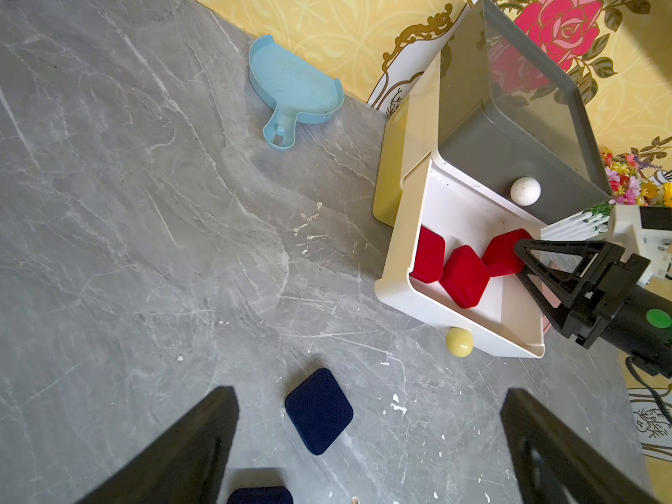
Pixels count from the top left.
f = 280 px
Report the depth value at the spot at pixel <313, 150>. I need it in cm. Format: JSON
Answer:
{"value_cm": 41.2}
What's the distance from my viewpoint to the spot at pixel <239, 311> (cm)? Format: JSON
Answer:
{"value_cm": 30.6}
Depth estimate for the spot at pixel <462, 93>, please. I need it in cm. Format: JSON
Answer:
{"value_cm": 28.1}
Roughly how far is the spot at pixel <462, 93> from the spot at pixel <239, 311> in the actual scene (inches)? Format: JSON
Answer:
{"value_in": 12.5}
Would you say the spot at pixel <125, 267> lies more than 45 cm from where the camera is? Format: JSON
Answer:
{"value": false}
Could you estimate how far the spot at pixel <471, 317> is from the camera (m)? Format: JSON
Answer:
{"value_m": 0.334}
